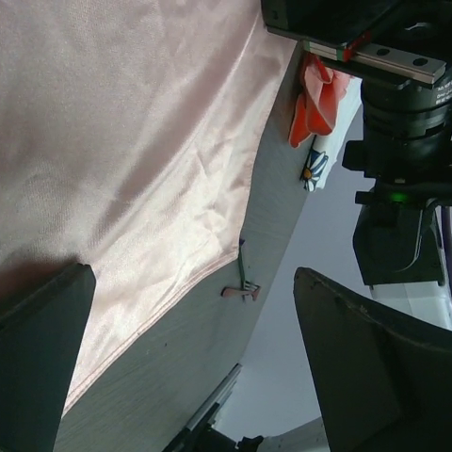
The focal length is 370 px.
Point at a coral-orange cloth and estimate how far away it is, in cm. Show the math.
Pixel: (325, 85)
Edge pixels: (298, 99), (337, 106)
Span in the image = sqrt((337 - 298)**2 + (106 - 99)**2) = 40 px
Actual span ~ 4.1 cm
Distance from the camera = focal length * actual span / span in the image = 370 * 4.1 / 40 = 37.9 cm
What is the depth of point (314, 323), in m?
0.123
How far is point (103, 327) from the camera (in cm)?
18.1
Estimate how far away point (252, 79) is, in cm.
23.8
